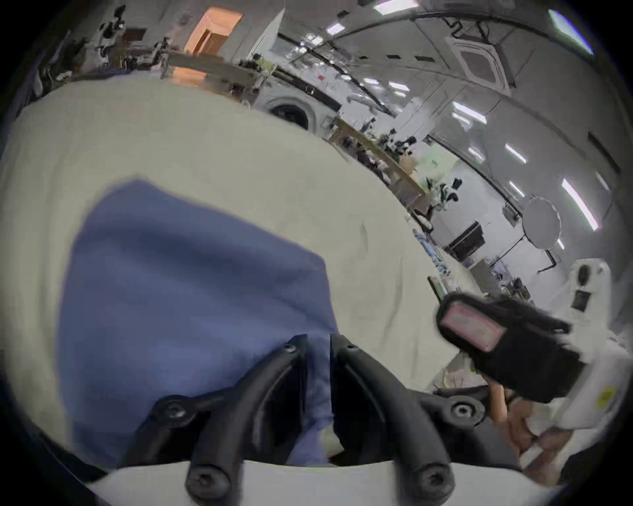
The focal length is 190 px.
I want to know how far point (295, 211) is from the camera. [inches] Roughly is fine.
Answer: 11 inches.
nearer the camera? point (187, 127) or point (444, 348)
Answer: Point (187, 127).
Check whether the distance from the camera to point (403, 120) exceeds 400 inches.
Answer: No.
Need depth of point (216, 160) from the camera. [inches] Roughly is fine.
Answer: 10 inches.
